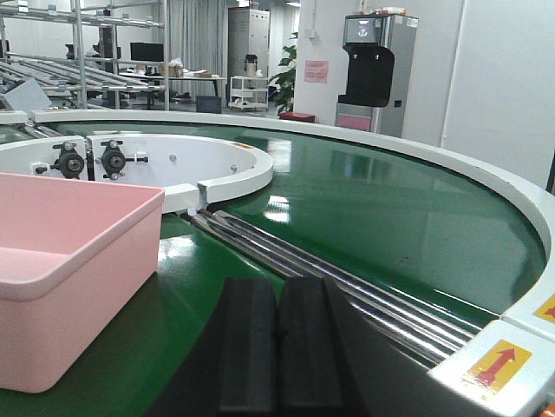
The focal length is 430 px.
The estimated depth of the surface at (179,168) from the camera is 117.2 centimeters.
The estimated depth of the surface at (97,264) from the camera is 37.4 centimeters.
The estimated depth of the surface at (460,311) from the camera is 47.8 centimeters.
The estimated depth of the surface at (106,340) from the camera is 39.2 centimeters.
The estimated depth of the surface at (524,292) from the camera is 51.4 centimeters.
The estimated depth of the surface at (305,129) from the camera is 153.5 centimeters.
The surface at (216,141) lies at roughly 114.0 centimeters from the camera.
